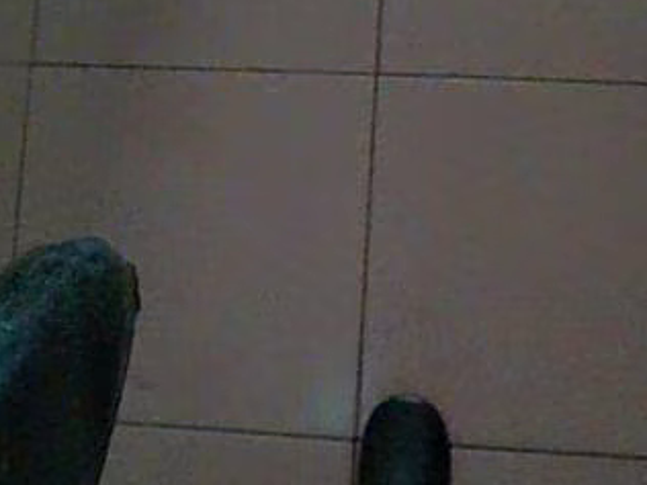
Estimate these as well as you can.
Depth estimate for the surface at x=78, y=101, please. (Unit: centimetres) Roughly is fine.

Somewhere near 70 centimetres.

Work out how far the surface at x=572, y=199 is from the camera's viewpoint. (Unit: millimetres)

Roughly 642 millimetres from the viewpoint.

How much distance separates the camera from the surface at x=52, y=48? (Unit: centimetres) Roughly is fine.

The surface at x=52, y=48 sits about 71 centimetres away.

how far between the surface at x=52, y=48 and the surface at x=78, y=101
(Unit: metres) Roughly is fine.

It's about 0.05 metres.

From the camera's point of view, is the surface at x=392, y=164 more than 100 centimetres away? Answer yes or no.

no

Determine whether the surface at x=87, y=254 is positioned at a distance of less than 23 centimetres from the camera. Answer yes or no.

yes

